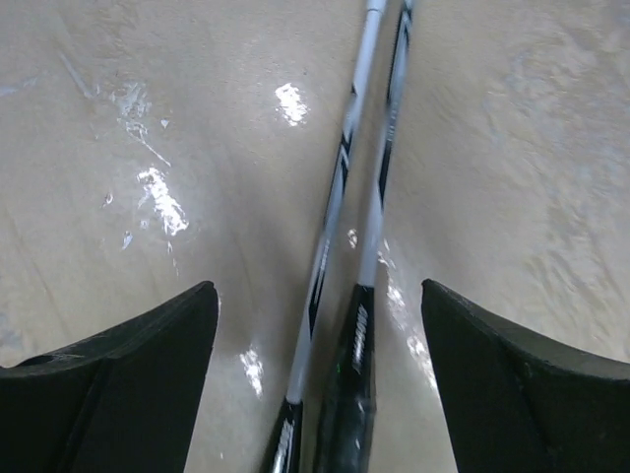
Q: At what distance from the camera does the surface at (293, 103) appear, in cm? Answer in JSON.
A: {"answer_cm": 18.5}
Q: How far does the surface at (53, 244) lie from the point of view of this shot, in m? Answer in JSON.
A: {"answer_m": 0.181}
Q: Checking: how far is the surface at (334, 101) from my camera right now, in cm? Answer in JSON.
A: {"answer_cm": 18.6}
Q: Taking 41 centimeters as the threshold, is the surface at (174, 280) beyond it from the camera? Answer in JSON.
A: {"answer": false}
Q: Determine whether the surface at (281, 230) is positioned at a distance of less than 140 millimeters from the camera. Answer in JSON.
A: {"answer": false}
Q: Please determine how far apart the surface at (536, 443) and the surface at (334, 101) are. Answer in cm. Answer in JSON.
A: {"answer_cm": 15.9}
